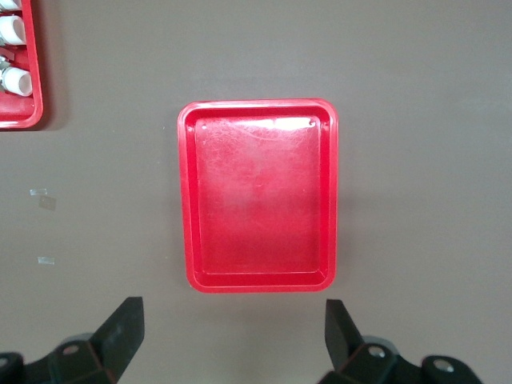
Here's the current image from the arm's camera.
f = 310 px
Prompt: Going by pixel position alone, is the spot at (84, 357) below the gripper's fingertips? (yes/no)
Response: yes

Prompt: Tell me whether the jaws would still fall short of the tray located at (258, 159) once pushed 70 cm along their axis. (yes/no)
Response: no

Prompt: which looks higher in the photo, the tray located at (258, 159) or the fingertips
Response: the tray located at (258, 159)

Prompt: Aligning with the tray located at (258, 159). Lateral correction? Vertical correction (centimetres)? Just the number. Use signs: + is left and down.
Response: [-1.6, -7.4]

